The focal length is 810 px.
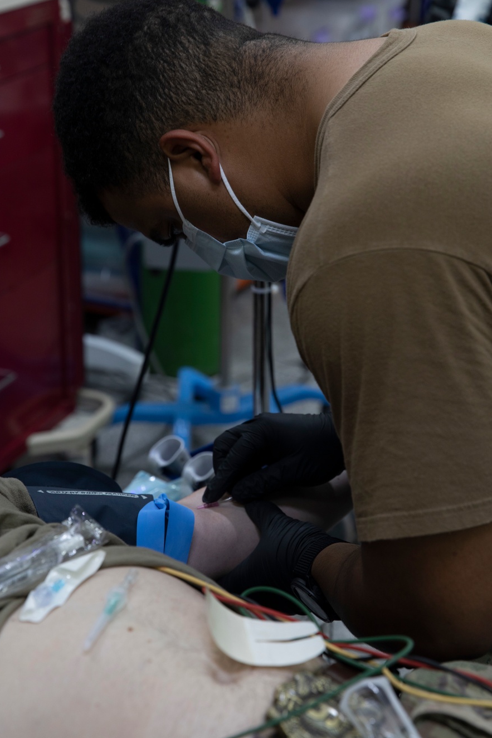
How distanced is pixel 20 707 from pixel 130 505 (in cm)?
39

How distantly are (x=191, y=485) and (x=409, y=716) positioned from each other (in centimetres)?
72

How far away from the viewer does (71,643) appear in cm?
71

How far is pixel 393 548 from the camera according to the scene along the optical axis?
806 mm

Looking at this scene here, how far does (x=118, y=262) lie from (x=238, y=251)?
2.21 meters

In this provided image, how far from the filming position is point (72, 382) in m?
2.41

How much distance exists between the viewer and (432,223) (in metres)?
0.74

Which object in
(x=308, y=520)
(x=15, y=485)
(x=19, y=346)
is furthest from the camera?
(x=19, y=346)

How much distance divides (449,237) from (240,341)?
242 centimetres

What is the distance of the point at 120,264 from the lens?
3209mm

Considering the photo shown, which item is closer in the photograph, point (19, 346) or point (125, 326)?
point (19, 346)

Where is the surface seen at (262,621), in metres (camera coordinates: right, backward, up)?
(0.02, -0.74, -0.23)

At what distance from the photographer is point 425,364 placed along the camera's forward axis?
28.9 inches

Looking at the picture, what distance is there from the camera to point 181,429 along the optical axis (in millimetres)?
2368

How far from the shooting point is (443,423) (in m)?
0.74

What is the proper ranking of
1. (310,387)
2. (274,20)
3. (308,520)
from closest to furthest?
(308,520), (310,387), (274,20)

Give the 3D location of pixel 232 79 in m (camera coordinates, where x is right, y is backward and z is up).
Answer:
(-0.02, -0.95, 0.34)

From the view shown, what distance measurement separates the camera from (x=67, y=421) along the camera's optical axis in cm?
234

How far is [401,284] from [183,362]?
2.11 metres

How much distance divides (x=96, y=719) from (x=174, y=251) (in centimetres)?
119

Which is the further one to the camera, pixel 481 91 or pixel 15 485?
pixel 15 485

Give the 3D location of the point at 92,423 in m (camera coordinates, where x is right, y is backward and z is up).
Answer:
(-0.43, -2.26, -0.15)
